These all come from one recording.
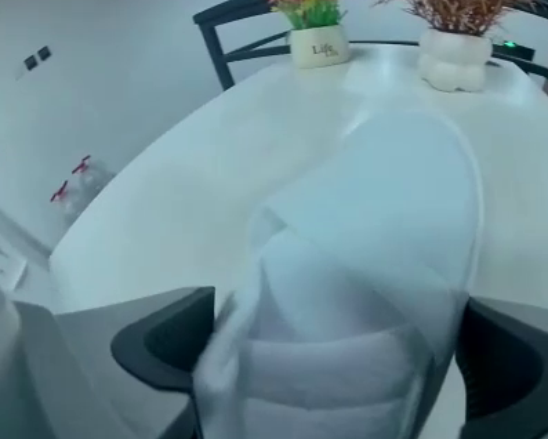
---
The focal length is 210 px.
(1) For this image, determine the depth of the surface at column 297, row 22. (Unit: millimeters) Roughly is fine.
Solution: around 319 millimeters
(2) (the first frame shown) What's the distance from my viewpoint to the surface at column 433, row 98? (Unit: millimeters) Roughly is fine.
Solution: around 173 millimeters
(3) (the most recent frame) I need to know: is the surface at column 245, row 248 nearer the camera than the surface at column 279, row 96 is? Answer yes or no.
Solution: yes
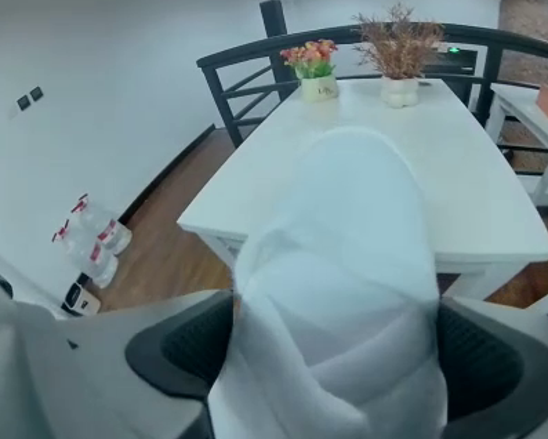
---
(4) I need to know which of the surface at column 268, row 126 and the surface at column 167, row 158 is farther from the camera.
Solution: the surface at column 167, row 158
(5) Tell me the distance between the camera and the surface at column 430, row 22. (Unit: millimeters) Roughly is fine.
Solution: around 284 millimeters
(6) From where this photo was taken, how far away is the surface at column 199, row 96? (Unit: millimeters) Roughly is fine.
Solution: around 2585 millimeters
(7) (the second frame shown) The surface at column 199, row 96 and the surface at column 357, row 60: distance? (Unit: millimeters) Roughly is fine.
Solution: around 3385 millimeters
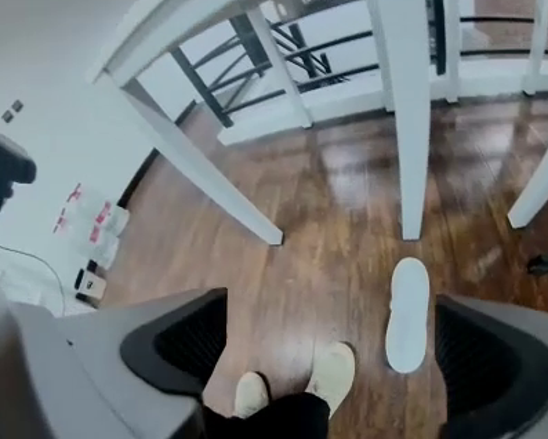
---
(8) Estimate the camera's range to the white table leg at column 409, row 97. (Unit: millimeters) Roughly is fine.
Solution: around 222 millimeters
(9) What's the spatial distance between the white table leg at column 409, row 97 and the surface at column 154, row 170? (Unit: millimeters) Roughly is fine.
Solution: around 2517 millimeters
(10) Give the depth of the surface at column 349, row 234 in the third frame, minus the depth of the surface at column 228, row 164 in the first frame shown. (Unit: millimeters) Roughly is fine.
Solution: 490 millimeters
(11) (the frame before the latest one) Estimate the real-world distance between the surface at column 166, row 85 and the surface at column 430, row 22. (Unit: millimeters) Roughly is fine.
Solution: around 2680 millimeters
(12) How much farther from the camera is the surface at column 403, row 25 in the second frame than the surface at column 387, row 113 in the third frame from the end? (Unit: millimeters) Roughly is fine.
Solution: 151 millimeters
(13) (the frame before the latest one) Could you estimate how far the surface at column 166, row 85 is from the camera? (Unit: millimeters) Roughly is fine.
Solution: around 2122 millimeters
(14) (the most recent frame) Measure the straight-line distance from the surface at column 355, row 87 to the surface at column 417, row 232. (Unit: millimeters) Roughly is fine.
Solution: around 969 millimeters
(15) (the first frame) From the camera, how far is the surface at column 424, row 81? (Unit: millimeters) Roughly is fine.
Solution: around 202 millimeters
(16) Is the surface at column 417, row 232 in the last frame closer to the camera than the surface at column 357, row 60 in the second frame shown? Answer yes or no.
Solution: yes
